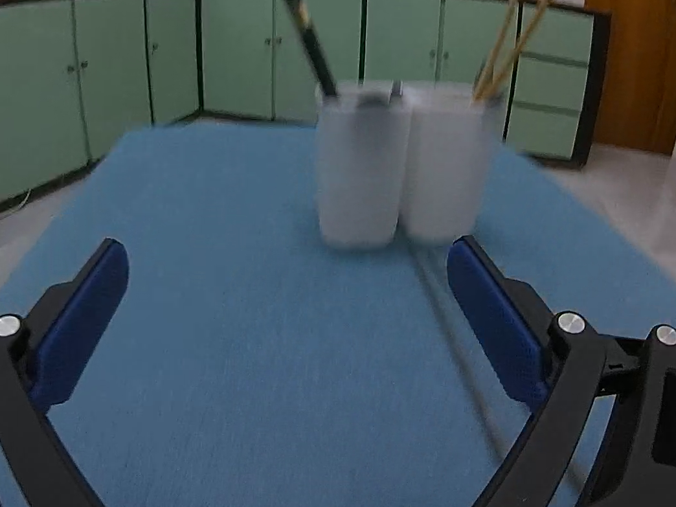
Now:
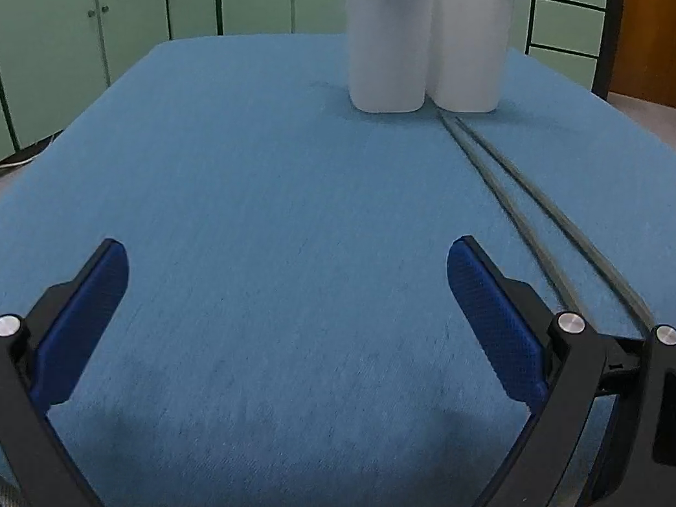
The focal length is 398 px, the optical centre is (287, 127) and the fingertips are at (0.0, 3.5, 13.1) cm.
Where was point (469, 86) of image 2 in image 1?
[443, 217]
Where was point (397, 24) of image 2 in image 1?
[371, 161]
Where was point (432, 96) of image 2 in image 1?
[404, 226]
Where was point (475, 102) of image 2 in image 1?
[449, 230]
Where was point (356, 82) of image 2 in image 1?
[327, 216]
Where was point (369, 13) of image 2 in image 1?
[343, 151]
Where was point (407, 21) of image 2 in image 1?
[380, 159]
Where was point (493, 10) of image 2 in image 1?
[472, 144]
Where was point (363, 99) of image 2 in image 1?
[334, 230]
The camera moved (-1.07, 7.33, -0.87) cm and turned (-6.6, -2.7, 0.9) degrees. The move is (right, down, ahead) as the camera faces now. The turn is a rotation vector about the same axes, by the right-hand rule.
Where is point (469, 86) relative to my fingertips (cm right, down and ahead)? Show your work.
In image 1: (443, 217)
Lens distortion: too large to triangulate
Depth by eye ≈ 32.1 cm
Right of the camera ≈ 15.9 cm
Down from the camera ≈ -3.6 cm
From the fingertips = (right, down, depth) − fingertips = (15.9, -3.6, 32.1) − (0.0, 3.5, 13.1) = (15.9, -7.1, 19.0) cm
Would the fingertips close on that exact spot? no
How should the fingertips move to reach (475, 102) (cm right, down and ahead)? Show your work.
In image 1: (449, 230)
Lens distortion: too large to triangulate
Depth by eye ≈ 32.7 cm
Right of the camera ≈ 16.8 cm
Down from the camera ≈ -2.2 cm
From the fingertips = (right, down, depth) − fingertips = (16.8, -2.2, 32.7) − (0.0, 3.5, 13.1) = (16.8, -5.7, 19.6) cm
Would the fingertips close on that exact spot? no
